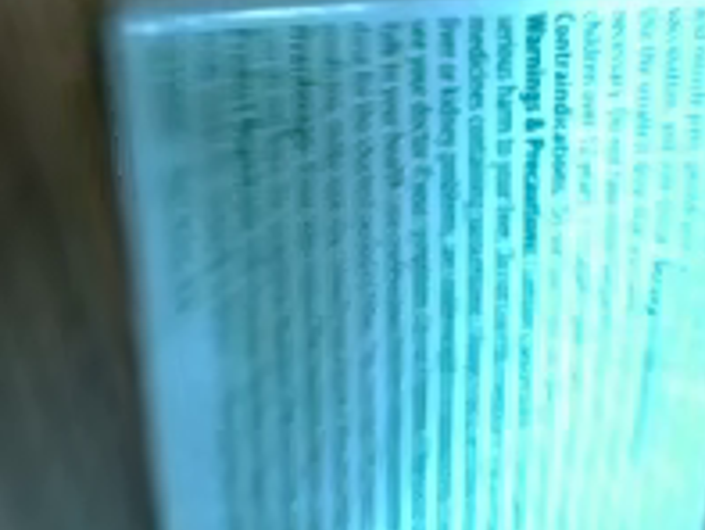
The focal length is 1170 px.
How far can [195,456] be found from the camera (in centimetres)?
10.1

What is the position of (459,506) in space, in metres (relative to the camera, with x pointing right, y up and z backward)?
(0.010, -0.022, -0.107)

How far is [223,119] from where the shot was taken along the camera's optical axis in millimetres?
90

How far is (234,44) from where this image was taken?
0.288ft

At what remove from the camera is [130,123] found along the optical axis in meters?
0.088

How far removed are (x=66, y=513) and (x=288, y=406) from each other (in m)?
0.042

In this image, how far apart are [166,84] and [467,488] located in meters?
0.046

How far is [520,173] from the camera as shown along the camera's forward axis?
0.319 ft

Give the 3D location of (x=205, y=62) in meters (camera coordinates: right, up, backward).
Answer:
(-0.011, 0.015, -0.088)

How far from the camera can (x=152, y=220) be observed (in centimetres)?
9.2

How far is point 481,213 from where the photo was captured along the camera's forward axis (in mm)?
98

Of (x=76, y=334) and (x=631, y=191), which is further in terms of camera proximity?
(x=76, y=334)

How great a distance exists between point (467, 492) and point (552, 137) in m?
0.033

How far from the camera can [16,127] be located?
11.2 centimetres

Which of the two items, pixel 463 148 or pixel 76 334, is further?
pixel 76 334

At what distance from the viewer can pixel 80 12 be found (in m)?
0.110

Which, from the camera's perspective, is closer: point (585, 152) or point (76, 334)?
point (585, 152)

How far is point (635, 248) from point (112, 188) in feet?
0.168

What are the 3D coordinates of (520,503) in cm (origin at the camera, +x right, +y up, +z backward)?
(1.5, -2.2, -10.8)
